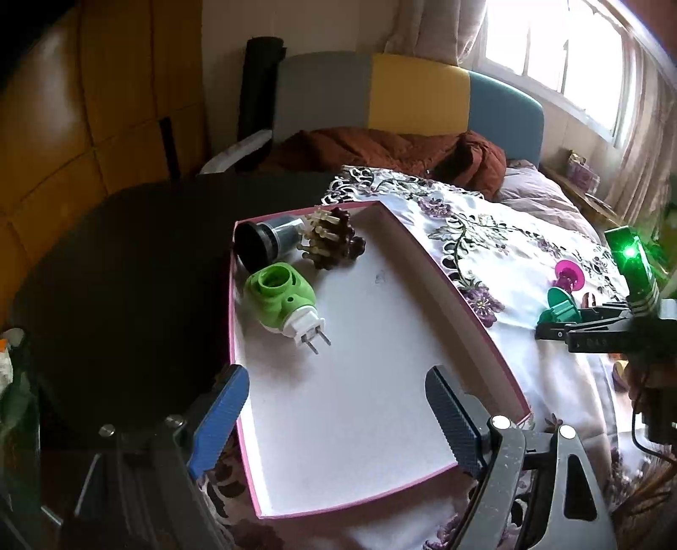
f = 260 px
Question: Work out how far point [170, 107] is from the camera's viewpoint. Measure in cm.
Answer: 76.0 cm.

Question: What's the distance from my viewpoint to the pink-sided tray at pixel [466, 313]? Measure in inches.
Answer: 8.1 in.

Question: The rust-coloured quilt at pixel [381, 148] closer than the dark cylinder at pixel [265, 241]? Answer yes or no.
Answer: No.

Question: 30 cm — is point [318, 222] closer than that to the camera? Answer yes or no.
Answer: Yes.

